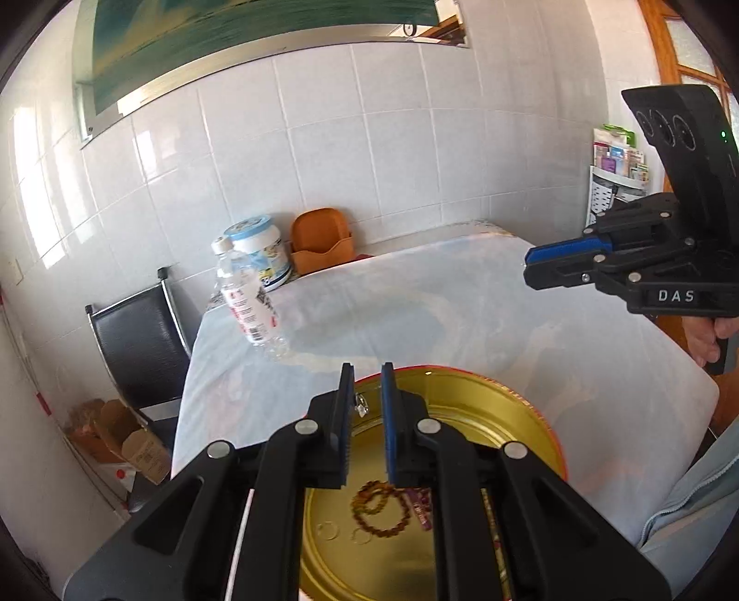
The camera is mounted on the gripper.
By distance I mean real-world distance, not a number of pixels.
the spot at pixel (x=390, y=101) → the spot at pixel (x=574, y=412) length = 784 millimeters.
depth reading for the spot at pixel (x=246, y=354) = 485 millimeters.
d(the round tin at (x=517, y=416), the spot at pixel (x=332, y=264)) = 564 millimeters.
